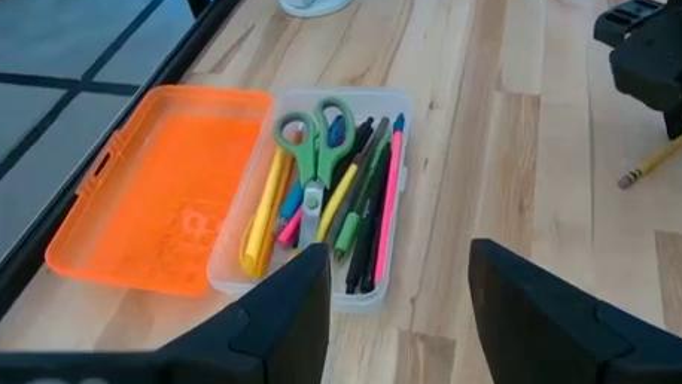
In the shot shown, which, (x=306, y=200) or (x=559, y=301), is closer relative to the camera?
(x=559, y=301)

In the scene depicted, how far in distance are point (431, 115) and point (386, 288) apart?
20.6 centimetres

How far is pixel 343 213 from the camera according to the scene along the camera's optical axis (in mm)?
393

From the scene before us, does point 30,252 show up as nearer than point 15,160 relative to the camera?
Yes

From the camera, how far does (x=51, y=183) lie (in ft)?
5.780

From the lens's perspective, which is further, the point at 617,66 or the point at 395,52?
the point at 395,52

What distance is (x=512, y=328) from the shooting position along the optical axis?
8.2cm

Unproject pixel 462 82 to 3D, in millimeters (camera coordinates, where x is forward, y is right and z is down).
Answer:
(491, 126, -113)

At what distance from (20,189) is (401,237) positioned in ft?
6.018

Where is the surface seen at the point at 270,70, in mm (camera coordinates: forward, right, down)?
(557, -81, -140)

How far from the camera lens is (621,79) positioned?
1.088 feet

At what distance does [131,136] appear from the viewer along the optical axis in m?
0.481

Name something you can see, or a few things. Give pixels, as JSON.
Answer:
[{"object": "clear tray", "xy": [380, 280]}]

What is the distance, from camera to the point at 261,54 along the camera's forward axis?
58.0 centimetres

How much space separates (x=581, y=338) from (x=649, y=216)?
36.1 centimetres

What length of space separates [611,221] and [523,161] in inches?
3.39

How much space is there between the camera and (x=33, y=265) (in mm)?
424

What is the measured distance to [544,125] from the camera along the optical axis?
17.14 inches
